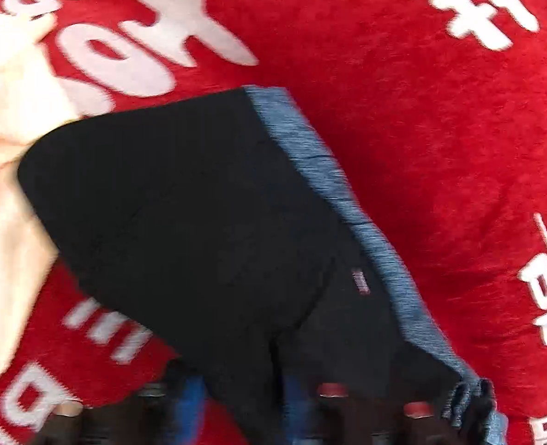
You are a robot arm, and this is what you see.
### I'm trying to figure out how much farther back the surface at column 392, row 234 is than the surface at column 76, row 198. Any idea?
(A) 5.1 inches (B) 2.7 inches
A

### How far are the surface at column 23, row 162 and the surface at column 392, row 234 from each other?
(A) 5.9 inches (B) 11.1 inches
B

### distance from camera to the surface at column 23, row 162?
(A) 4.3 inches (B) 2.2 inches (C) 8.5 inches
A

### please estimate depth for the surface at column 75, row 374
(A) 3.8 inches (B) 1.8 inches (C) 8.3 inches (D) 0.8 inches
A

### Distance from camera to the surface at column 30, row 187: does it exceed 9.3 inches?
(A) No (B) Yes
A

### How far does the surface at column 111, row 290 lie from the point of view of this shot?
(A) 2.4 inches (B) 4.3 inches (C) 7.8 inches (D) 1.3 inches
B

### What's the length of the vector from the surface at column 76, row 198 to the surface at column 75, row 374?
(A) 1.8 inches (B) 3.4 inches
B

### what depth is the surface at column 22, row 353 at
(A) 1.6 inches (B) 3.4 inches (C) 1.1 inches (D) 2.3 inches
B

